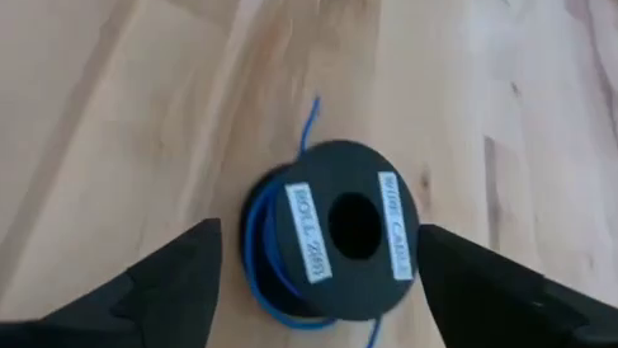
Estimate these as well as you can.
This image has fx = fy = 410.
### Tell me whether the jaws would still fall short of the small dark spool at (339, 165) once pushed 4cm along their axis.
Yes

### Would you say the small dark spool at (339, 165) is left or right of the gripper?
Right

